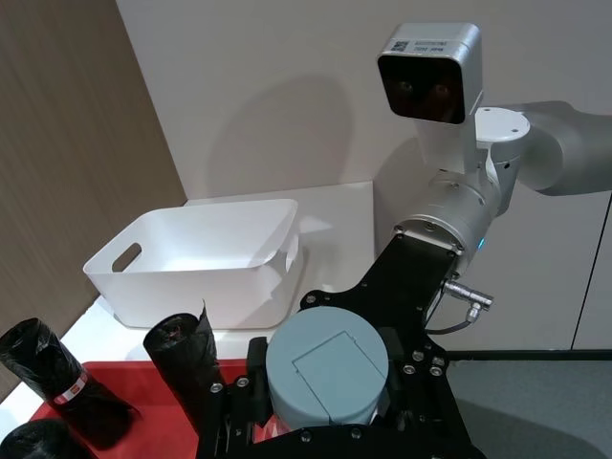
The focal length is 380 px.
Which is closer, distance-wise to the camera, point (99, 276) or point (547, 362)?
point (99, 276)

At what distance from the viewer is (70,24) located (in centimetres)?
65.7

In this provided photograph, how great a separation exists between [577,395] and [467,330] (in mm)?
351

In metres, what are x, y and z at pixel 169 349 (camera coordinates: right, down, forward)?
(-0.111, 0.099, 0.300)

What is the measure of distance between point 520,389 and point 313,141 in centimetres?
96.9

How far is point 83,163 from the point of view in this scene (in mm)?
669

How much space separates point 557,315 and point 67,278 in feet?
4.02

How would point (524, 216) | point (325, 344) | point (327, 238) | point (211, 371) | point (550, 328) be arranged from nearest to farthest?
point (325, 344)
point (211, 371)
point (327, 238)
point (524, 216)
point (550, 328)

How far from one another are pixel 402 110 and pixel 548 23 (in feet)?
2.38

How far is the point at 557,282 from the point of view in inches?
40.47

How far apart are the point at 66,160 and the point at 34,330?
0.39 m

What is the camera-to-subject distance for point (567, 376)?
3.757 feet

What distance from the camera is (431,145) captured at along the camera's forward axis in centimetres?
24.1

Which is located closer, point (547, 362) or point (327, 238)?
point (327, 238)

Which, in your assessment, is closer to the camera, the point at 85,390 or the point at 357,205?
the point at 85,390

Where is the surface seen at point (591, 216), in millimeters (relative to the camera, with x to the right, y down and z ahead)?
(698, -21, 919)

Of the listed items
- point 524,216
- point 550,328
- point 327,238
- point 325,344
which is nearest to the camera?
point 325,344

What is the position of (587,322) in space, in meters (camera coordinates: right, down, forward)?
(0.815, 0.284, 1.089)

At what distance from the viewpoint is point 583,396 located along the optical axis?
108.5 centimetres

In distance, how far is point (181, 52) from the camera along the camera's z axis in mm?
815

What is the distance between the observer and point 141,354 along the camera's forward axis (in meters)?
0.54

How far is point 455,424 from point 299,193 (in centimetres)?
81.7

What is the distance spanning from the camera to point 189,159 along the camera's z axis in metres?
0.94
